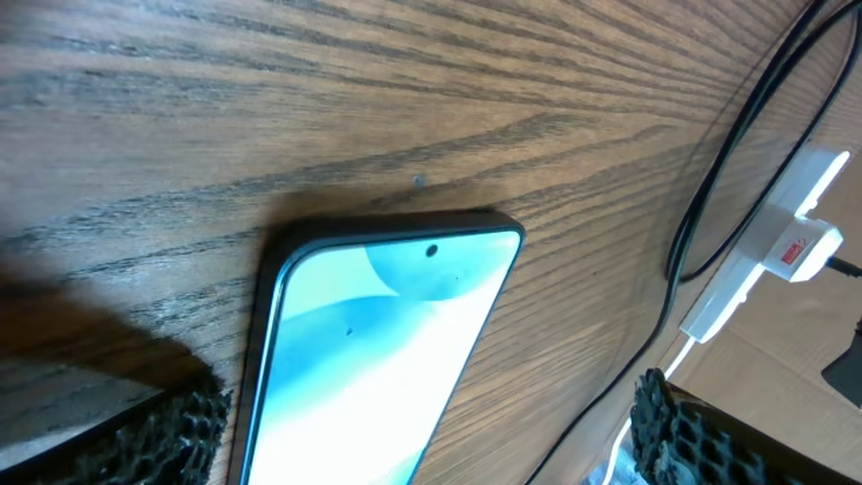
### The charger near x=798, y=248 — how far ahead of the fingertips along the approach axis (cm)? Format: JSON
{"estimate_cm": 24.8}

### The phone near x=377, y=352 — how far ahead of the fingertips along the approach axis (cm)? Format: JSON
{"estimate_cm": 1.9}

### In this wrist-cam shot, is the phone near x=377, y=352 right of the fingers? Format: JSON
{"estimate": false}

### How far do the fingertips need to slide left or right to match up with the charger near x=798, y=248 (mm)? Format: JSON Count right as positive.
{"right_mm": 301}

